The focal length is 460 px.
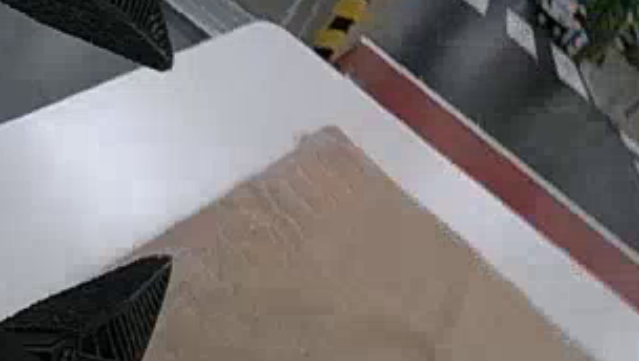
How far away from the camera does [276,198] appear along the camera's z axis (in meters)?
0.397

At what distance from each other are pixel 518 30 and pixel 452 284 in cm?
717.9

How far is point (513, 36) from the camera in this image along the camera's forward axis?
240.77 inches

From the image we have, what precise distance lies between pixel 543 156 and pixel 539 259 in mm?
3225

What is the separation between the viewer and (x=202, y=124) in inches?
16.06

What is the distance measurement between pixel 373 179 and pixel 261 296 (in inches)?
8.06

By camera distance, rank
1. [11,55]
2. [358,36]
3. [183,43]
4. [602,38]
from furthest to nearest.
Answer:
1. [602,38]
2. [358,36]
3. [183,43]
4. [11,55]

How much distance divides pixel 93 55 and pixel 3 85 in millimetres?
335

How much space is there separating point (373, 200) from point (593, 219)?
10.655 feet

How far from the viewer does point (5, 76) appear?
136.6cm

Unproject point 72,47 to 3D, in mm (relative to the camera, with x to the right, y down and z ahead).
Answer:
(-849, -461, 1585)

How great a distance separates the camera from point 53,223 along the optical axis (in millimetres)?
287

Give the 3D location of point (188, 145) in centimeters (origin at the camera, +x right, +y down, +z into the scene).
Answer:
(-10.8, -2.9, 38.3)

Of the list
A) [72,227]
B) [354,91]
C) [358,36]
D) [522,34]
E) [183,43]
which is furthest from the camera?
[522,34]

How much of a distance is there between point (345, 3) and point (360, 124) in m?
1.667

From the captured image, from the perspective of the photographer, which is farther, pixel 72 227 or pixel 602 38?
pixel 602 38

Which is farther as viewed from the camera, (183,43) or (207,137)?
(183,43)

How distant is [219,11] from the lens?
2.074 m

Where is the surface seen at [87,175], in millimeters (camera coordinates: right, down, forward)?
(-159, -4, 319)

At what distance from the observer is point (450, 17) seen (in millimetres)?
4853

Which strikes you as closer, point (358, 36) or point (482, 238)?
point (482, 238)

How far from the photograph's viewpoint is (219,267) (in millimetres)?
325

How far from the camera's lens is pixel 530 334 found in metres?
0.450
